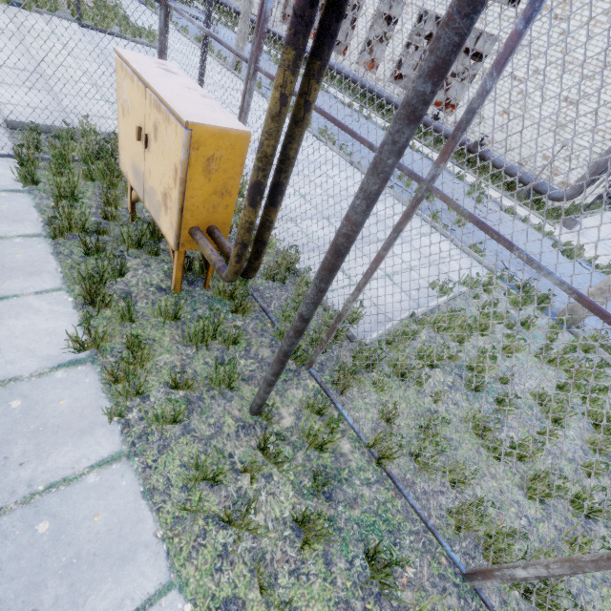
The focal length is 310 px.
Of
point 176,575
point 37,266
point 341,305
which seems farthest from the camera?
point 341,305

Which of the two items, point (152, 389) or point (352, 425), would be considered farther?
point (352, 425)

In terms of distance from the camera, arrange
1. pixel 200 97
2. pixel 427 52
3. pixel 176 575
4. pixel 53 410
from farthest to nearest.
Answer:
pixel 200 97
pixel 53 410
pixel 176 575
pixel 427 52

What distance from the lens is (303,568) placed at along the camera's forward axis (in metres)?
2.40

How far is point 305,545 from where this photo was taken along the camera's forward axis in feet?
8.23

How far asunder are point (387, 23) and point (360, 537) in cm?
6067

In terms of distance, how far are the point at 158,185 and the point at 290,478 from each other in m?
3.18

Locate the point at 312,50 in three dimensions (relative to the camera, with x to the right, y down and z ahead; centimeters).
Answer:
(4, -152, 182)

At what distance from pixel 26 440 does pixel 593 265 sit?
3.94 metres

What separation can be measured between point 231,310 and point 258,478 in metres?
2.02

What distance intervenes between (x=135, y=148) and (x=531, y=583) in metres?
5.84

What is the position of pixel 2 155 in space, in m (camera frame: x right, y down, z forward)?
(-4.45, -2.21, 4.48)

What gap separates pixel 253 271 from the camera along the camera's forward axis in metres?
2.90

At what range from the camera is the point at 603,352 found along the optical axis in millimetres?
7020

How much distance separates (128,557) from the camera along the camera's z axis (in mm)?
2100

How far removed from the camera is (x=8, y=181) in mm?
4195

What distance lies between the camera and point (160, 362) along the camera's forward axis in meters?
3.17

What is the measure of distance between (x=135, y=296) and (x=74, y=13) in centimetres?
1401

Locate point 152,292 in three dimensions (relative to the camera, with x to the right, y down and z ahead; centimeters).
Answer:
(-188, -16, 376)

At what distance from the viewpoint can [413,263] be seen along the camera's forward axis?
7.04m

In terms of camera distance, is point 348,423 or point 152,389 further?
point 348,423

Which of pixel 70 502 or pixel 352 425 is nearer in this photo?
pixel 70 502

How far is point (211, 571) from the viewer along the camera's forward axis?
86.5 inches
